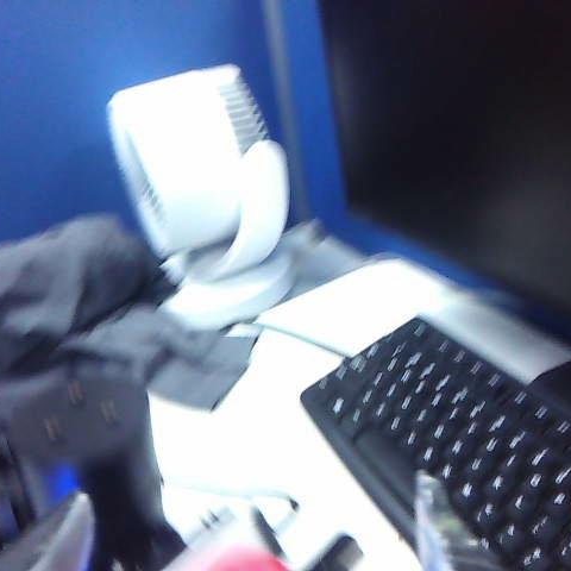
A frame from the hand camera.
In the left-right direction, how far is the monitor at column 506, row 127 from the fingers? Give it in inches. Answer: Right by 4.8 in.
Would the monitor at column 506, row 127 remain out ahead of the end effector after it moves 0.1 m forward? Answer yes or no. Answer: Yes.
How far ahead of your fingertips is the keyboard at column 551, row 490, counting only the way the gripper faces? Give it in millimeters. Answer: Approximately 176 mm.
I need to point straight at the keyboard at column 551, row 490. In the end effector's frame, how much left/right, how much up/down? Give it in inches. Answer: Right by 6.6 in, down by 8.7 in.
